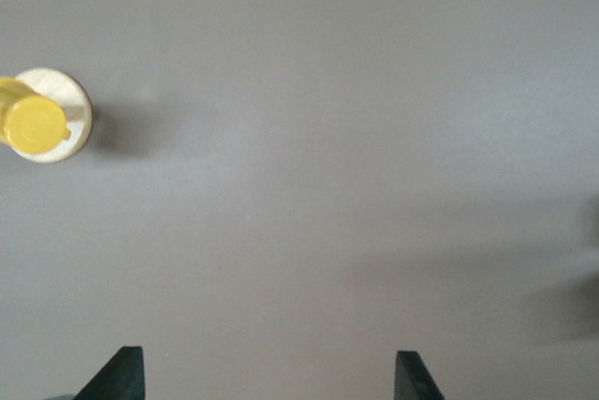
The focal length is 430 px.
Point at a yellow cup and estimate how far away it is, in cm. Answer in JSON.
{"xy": [10, 114], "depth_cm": 44.4}
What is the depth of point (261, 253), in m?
0.613
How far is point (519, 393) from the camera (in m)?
0.615
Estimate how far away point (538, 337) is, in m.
0.607
